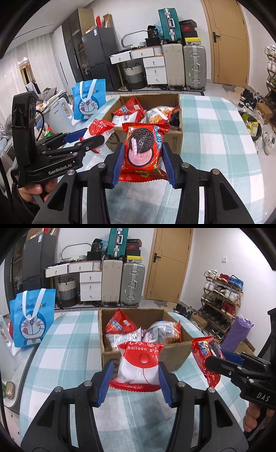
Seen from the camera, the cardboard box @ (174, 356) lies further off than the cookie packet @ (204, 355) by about 96 millimetres.
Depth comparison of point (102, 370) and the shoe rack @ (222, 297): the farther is the shoe rack @ (222, 297).
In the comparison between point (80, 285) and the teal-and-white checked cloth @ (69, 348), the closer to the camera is the teal-and-white checked cloth @ (69, 348).
